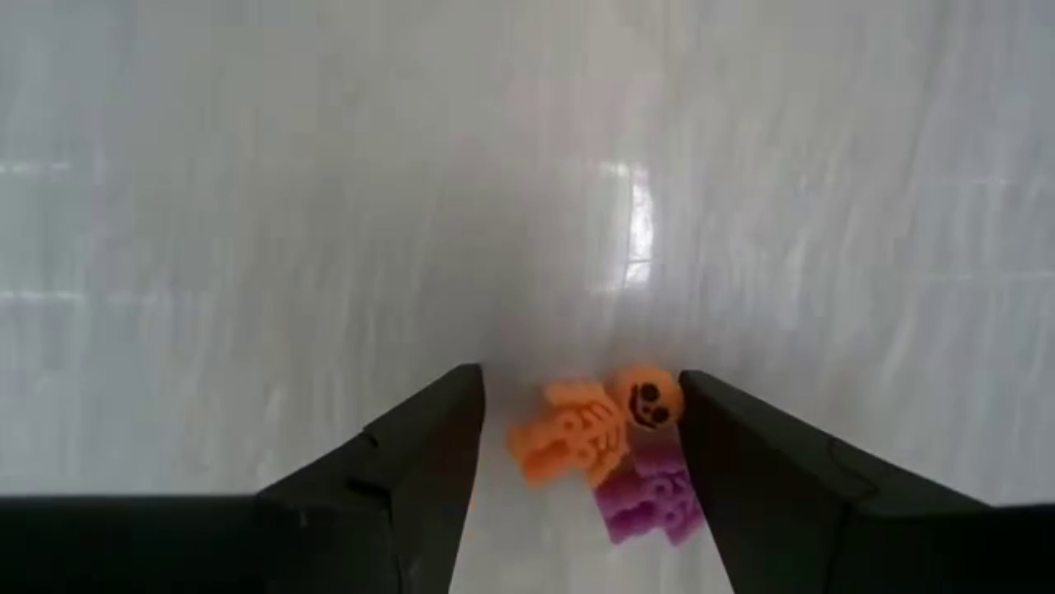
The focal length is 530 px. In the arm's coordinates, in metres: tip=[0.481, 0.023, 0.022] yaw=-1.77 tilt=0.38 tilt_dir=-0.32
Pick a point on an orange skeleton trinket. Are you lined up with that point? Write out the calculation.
Orange skeleton trinket: at (587, 433)
Where the gripper would land: (580, 390)
Error right in the picture ≈ 0.000 m
Error up in the picture ≈ -0.007 m
Picture right, in the arm's axes = (cos(yaw), sin(yaw)) = (cos(-1.77), sin(-1.77)) = (-0.198, -0.980)
Picture up, in the arm's axes = (-sin(yaw), cos(yaw)) = (0.980, -0.198)
Move = error right · picture right + error up · picture up = 0.000 · (-0.198, -0.980) + (-0.007) · (0.980, -0.198) = (-0.007, 0.001) m
New position = tip + move = (0.481, 0.023) + (-0.007, 0.001) = (0.474, 0.024) m
Length of the move = √((-0.007)² + 0.001²) = 0.007 m
Lined up (within 0.02 m)? 0.007 < 0.02, so yes
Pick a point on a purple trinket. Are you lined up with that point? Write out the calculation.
Purple trinket: at (648, 499)
Where the gripper would land: (580, 390)
Error right in the picture ≈ 0.013 m
Error up in the picture ≈ -0.021 m
Picture right, in the arm's axes = (cos(yaw), sin(yaw)) = (cos(-1.77), sin(-1.77)) = (-0.198, -0.980)
Picture up, in the arm's axes = (-sin(yaw), cos(yaw)) = (0.980, -0.198)
Move = error right · picture right + error up · picture up = 0.013 · (-0.198, -0.980) + (-0.021) · (0.980, -0.198) = (-0.023, -0.009) m
New position = tip + move = (0.481, 0.023) + (-0.023, -0.009) = (0.458, 0.014) m
Length of the move = √((-0.023)² + (-0.009)²) = 0.025 m
Lined up (within 0.02 m)? 0.025 ≥ 0.02, so no
